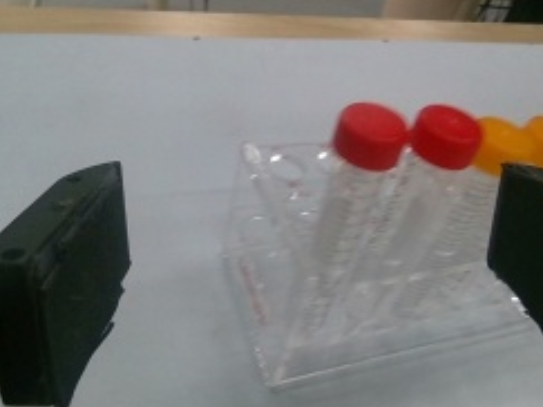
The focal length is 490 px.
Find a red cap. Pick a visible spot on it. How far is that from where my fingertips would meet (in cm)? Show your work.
Where the fingertips would meet: pixel (299, 215), depth ≈ 11.4 cm
Red cap: pixel (369, 139), depth ≈ 13.7 cm
Forward = object depth - fingertip depth = 13.7 - 11.4 = 2.3 cm
Right of the fingertips ≈ 2.2 cm
Down from the fingertips ≈ -2.0 cm
Straight-line distance = √(forward² + right² + down²) = √(2.3² + 2.2² + (-2.0)²) = 3.8 cm
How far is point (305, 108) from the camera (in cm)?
38.4
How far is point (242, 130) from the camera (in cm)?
34.8
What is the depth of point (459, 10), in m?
1.817
